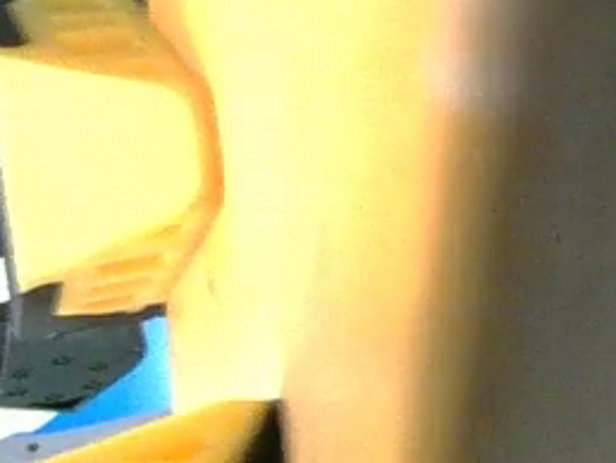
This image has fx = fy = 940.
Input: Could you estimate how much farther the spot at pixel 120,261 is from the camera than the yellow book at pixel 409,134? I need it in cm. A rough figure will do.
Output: 8 cm
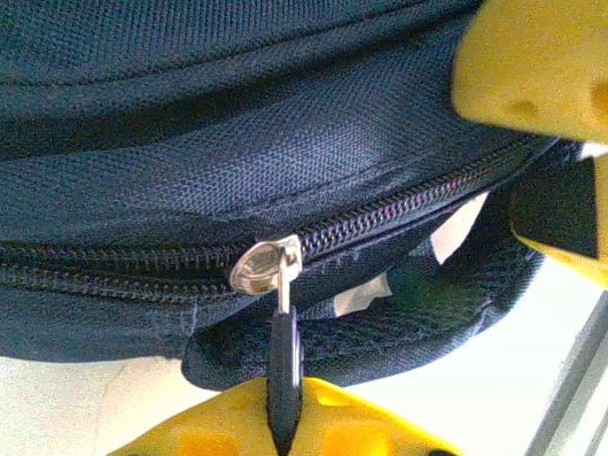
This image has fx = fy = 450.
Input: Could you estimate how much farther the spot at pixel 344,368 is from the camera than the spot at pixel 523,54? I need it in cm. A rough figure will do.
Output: 4 cm
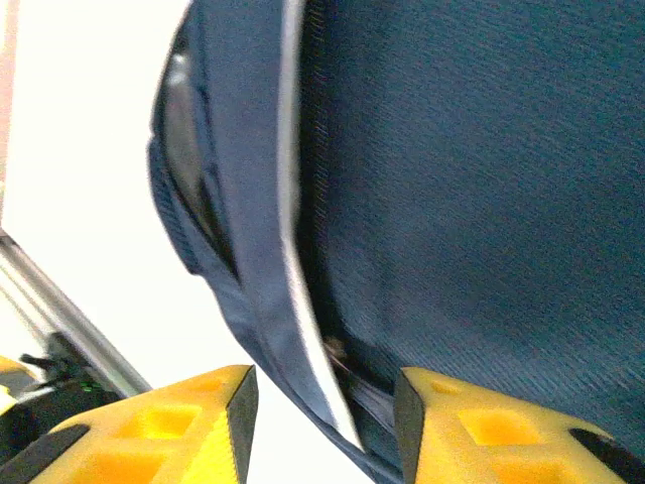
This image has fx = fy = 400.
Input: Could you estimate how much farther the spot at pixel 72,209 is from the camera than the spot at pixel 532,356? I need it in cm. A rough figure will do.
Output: 31 cm
